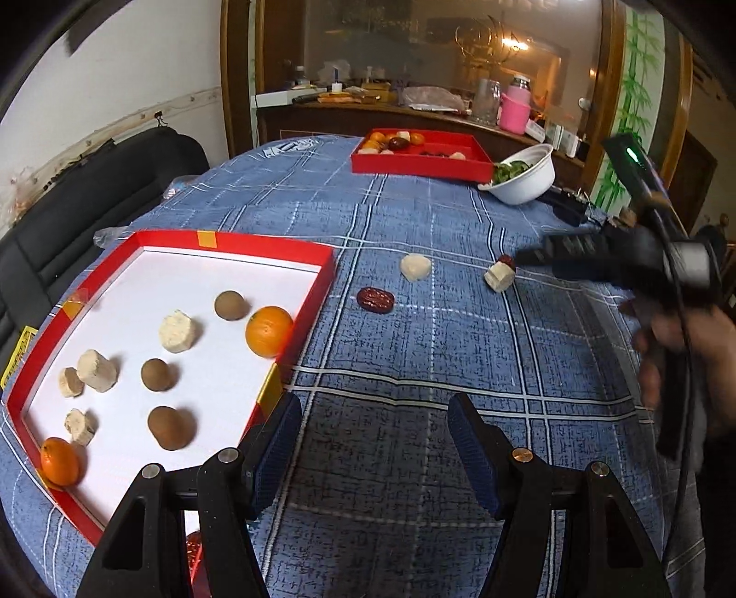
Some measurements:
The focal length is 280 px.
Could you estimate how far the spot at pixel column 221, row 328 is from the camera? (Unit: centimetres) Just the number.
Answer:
18.8
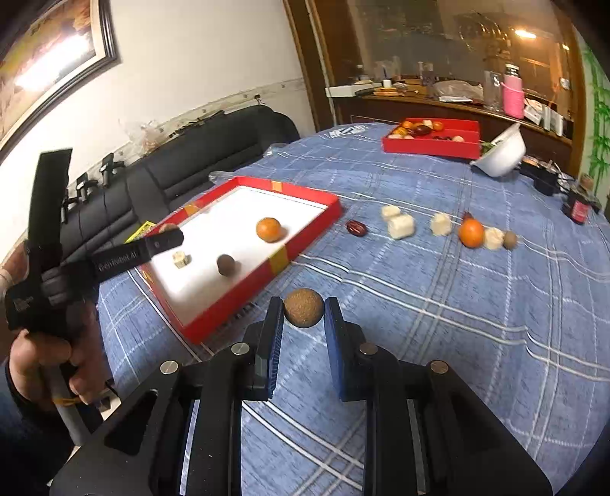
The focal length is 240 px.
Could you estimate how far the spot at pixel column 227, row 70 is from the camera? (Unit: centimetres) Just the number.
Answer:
115.7
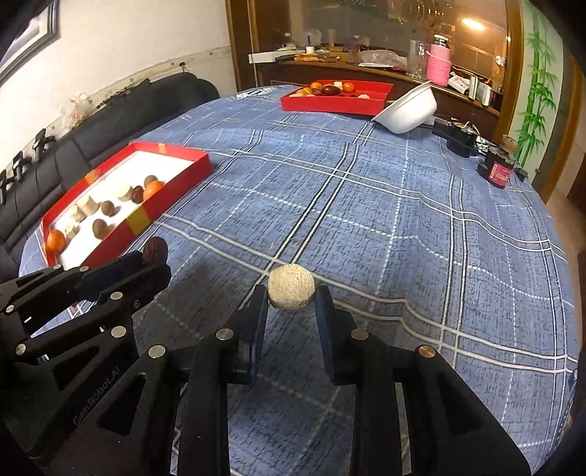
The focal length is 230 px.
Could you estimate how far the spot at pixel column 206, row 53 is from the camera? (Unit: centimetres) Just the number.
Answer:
109.8
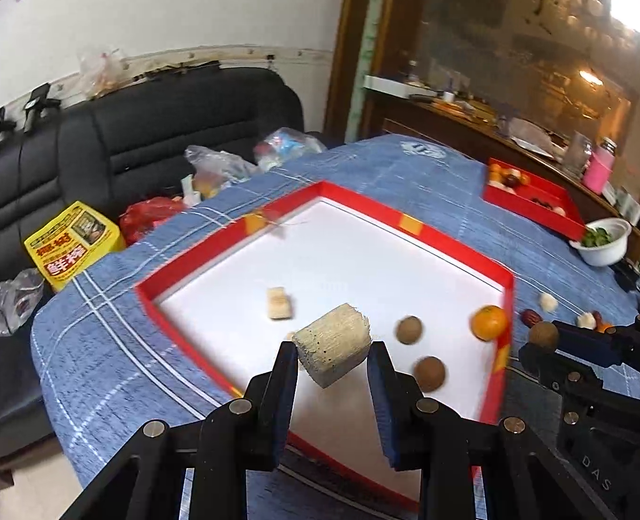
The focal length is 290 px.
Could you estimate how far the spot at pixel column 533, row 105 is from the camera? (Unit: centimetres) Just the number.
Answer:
74.9
